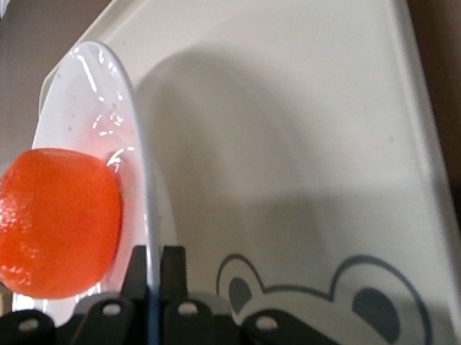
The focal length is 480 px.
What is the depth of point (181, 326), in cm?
11.1
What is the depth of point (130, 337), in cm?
11.0
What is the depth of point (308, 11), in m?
0.171
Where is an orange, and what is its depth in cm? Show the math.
Position in the image: (56, 211)
Endpoints: (48, 298), (64, 149)
Size in pixels = √((64 − 48)² + (298 − 149)²) = 150 px
Actual size ≈ 6.9 cm
Distance = focal length × actual size / size in pixels = 480 × 6.9 / 150 = 22.1 cm
